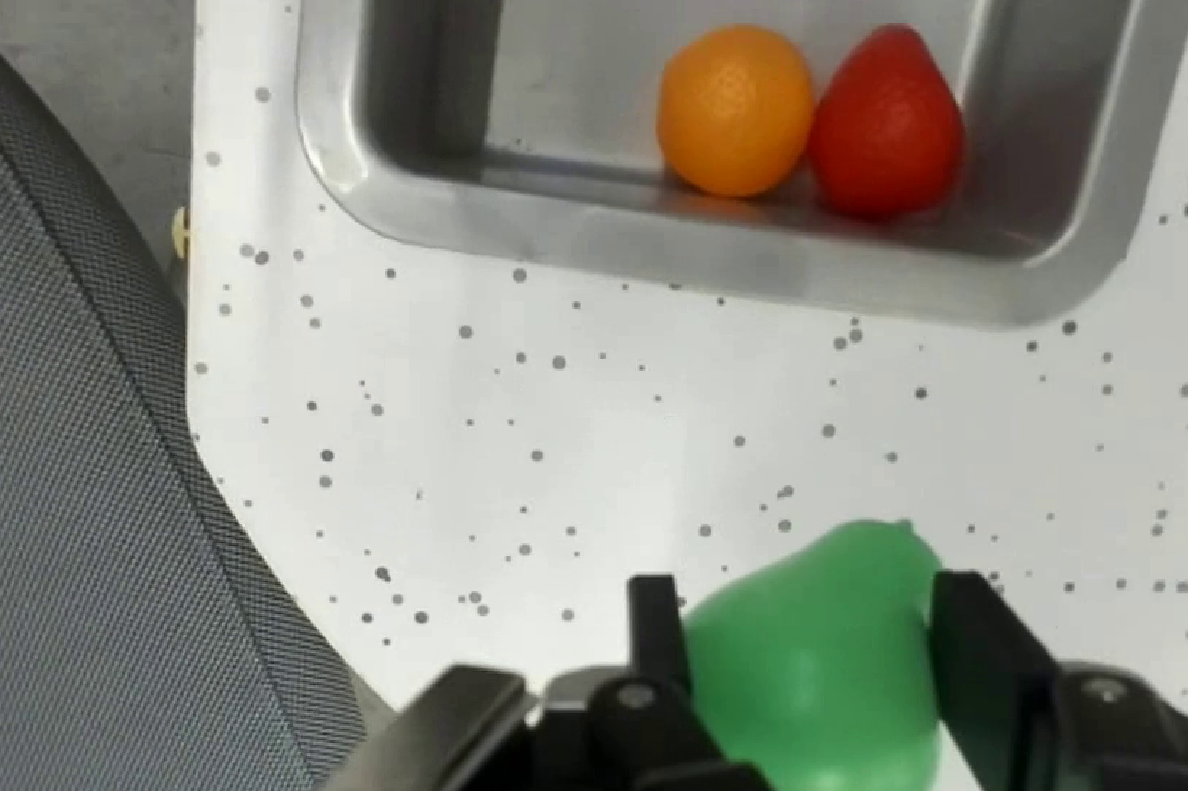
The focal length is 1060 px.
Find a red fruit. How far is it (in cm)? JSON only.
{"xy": [888, 118], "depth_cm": 23.7}
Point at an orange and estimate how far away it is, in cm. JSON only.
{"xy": [733, 120], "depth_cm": 24.3}
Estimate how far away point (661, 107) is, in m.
0.26
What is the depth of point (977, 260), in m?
0.23
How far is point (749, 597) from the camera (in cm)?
16.0
